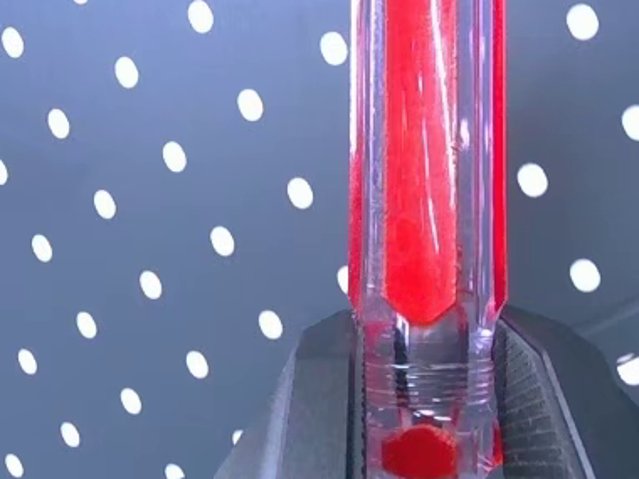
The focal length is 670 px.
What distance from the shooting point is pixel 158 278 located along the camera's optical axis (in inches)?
6.71

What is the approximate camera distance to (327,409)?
70mm

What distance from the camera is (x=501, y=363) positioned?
8.8cm

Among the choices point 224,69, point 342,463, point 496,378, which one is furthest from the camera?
point 224,69

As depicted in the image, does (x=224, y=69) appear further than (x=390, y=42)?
Yes

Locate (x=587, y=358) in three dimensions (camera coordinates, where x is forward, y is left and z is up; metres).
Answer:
(0.076, -0.032, -0.014)

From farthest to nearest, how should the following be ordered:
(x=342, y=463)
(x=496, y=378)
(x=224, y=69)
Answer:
(x=224, y=69) > (x=496, y=378) > (x=342, y=463)

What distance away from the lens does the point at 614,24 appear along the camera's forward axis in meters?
0.133

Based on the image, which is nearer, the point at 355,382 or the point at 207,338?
the point at 355,382

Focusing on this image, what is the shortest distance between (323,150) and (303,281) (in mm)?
31

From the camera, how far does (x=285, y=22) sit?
153 mm

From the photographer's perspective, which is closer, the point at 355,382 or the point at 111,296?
the point at 355,382

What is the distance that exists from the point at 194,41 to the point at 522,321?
0.109 metres

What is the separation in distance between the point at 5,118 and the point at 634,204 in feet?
0.508

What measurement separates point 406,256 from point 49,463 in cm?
14.5

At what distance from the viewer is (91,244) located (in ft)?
0.573

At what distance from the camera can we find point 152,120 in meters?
0.166

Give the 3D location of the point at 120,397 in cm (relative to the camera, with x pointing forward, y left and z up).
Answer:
(17.8, 5.2, -4.2)

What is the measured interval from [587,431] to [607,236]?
3.36 inches

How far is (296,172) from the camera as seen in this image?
156mm

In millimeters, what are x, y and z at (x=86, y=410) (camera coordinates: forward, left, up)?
(182, 63, -47)

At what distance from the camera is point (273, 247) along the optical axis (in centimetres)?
16.0

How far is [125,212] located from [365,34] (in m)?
0.096
